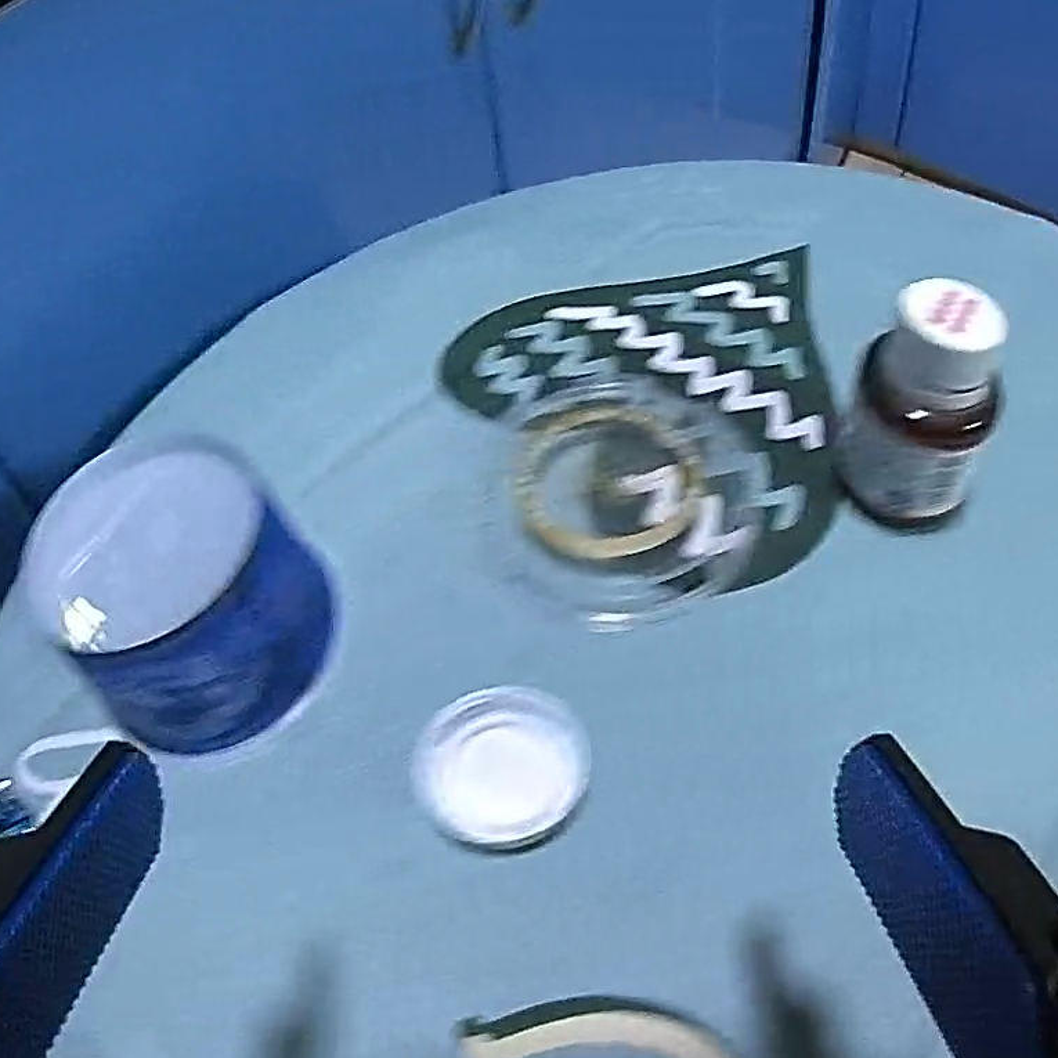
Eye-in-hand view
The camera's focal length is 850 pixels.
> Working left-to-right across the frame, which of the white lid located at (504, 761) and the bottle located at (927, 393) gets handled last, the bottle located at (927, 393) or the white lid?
the bottle
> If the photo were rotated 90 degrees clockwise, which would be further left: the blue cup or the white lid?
the white lid
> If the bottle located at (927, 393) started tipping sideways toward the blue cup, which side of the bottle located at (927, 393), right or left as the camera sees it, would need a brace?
left
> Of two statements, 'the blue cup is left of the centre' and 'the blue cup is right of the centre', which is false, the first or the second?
the second
